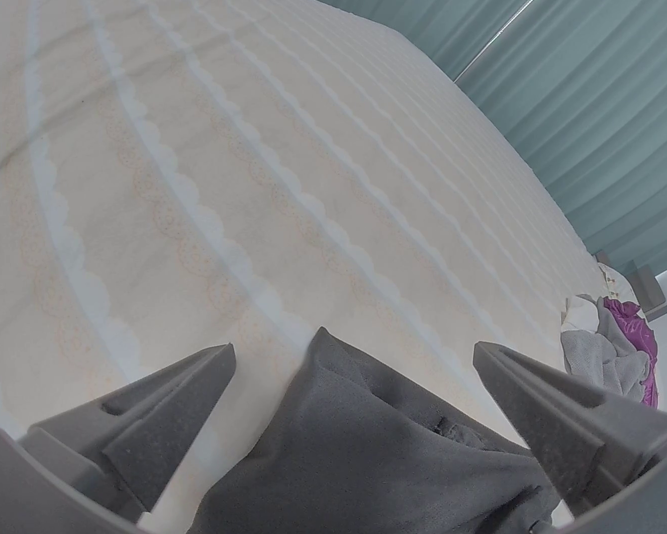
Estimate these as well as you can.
The spot at pixel (463, 35) or the spot at pixel (396, 450), which one's closer?
spot at pixel (396, 450)
The spot at pixel (280, 292) or the spot at pixel (331, 80), which one's closer?
spot at pixel (280, 292)
The spot at pixel (541, 287) or the spot at pixel (324, 342), which one's closer?
spot at pixel (324, 342)
Report the depth value at the spot at pixel (149, 138). Use millimeters.
151
